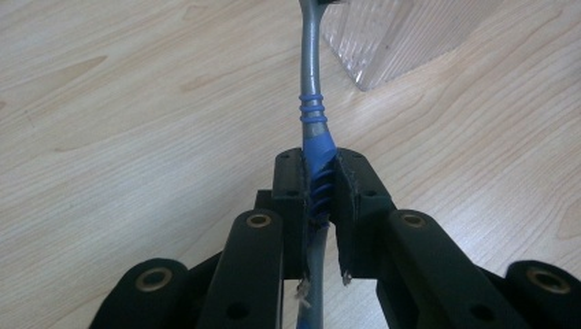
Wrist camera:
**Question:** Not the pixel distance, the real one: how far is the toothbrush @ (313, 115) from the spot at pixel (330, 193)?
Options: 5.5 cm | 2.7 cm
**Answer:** 2.7 cm

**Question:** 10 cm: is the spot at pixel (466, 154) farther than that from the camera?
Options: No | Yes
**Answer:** Yes

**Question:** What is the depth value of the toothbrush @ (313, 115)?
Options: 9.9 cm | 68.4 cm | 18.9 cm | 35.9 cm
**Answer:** 9.9 cm

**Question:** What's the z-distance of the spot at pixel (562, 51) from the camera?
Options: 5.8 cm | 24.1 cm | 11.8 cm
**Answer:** 24.1 cm

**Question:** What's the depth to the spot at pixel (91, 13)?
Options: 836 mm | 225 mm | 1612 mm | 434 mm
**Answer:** 225 mm

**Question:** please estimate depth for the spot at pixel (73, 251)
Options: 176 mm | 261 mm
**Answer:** 176 mm

